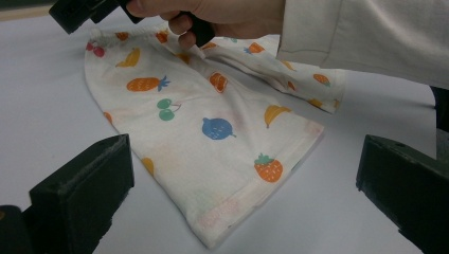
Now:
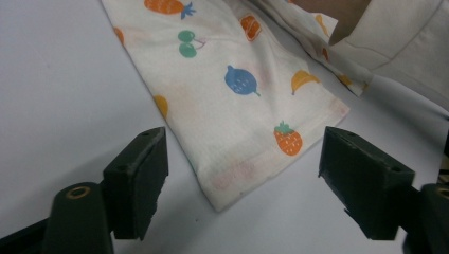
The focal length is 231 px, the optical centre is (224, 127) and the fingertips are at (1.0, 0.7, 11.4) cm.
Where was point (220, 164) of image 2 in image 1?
[207, 204]
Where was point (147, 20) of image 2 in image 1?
[130, 99]
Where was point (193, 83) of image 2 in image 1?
[174, 140]
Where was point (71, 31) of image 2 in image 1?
[70, 124]
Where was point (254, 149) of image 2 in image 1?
[237, 184]
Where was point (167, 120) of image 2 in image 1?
[155, 176]
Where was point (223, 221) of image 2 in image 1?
out of view
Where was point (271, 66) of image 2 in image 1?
[241, 109]
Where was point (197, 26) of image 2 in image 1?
[172, 93]
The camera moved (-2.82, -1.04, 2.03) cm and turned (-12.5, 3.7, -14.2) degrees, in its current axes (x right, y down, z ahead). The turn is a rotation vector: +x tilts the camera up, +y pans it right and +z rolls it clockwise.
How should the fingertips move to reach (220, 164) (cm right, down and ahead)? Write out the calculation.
In image 1: (207, 204)
Lens distortion: small
Corrected for the turn = (207, 204) rotated by (12.5, -3.7, 14.2) degrees = (181, 144)
Shift in x = 181 - 220 = -39 px
Pixels from centre = 181 - 224 = -43 px
Depth = (focal length * move right - pixels from centre * move ahead) / shift = (231 * (-2.82) - (-43) * 2.03) / (-39) = (-651.42 - (-87.29)) / (-39) = -564.13 / (-39) = 14.5 cm
Right of the camera = (x - centre x) * depth / focal length = (220 - 224) * 14.5 / 231 = -0.3 cm
Down from the camera = (y - centre y) * depth / focal length = (164 - 127) * 14.5 / 231 = 2.3 cm
From the fingertips = (right, down, depth) - fingertips = (-0.3, 2.3, 14.5) - (1.0, 0.7, 11.4) = (-1.3, 1.6, 3.1) cm
Between the fingers? no
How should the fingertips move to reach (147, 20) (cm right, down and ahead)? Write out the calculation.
In image 1: (130, 99)
Lens distortion: small
Corrected for the turn = (130, 99) rotated by (12.5, -3.7, 14.2) degrees = (123, 17)
Shift in x = 123 - 147 = -24 px
Pixels from centre = 123 - 224 = -101 px
Depth = (focal length * move right - pixels from centre * move ahead) / shift = (231 * (-2.82) - (-101) * 2.03) / (-24) = (-651.42 - (-205.03)) / (-24) = -446.39 / (-24) = 18.6 cm
Right of the camera = (x - centre x) * depth / focal length = (147 - 224) * 18.6 / 231 = -6.2 cm
Down from the camera = (y - centre y) * depth / focal length = (20 - 127) * 18.6 / 231 = -8.6 cm
From the fingertips = (right, down, depth) - fingertips = (-6.2, -8.6, 18.6) - (1.0, 0.7, 11.4) = (-7.2, -9.3, 7.2) cm
Between the fingers? no
